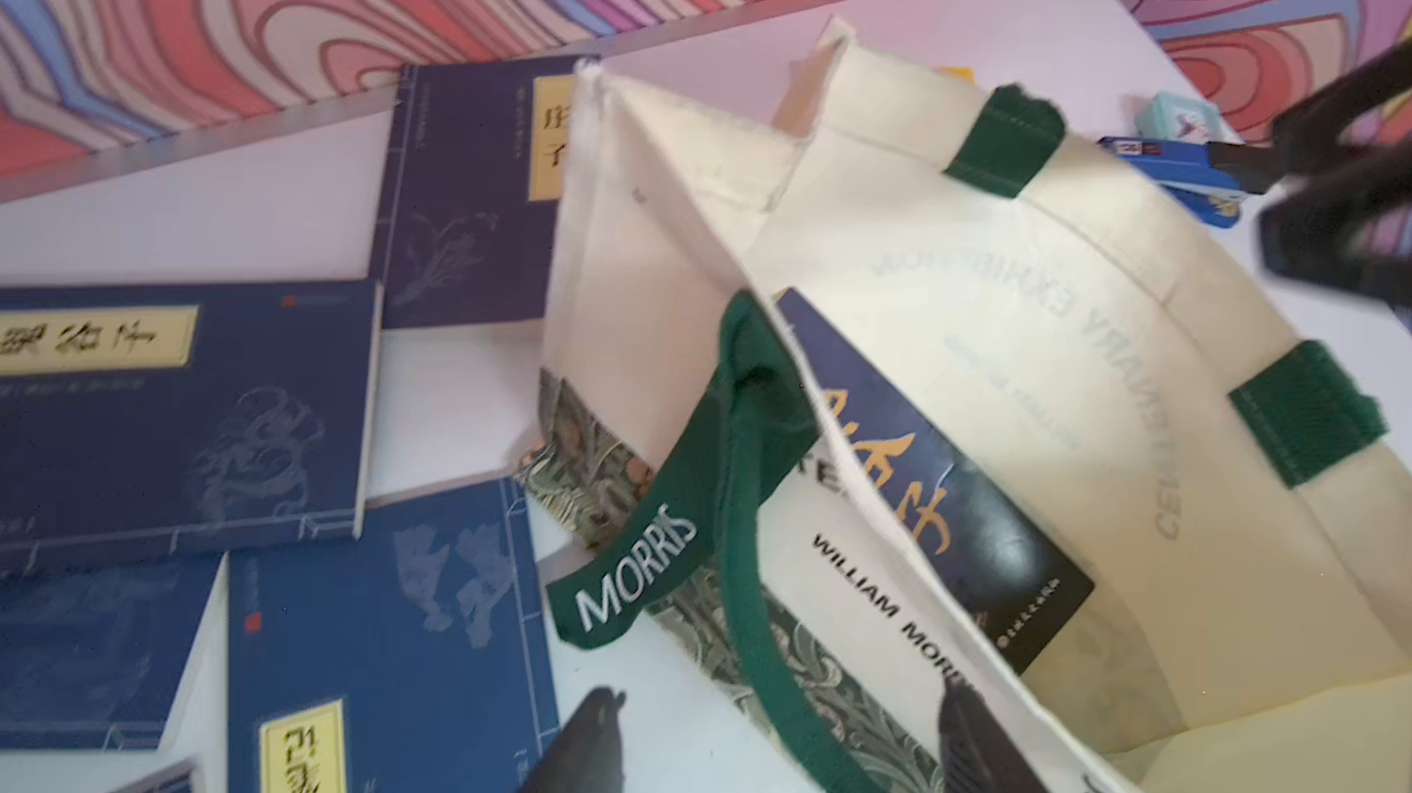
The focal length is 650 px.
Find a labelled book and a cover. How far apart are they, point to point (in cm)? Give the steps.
Labelled book: at (133, 424), depth ≈ 30.4 cm
Cover: at (393, 711), depth ≈ 29.3 cm
Offset in the image plane ≈ 17.5 cm
Depth offset = 30.4 - 29.3 = 1.1 cm
Total distance = sqrt(offset in the image plane^2 + depth offset^2) = sqrt(17.5^2 + 1.1^2) = 17.5 cm
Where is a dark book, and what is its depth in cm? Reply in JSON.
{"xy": [476, 132], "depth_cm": 41.2}
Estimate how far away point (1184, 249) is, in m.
0.262
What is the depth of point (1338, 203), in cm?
12.6
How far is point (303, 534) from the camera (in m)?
0.302
